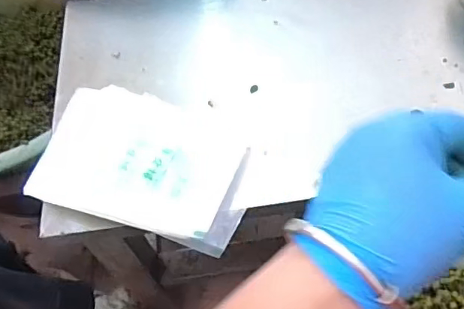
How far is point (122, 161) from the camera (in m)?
0.405
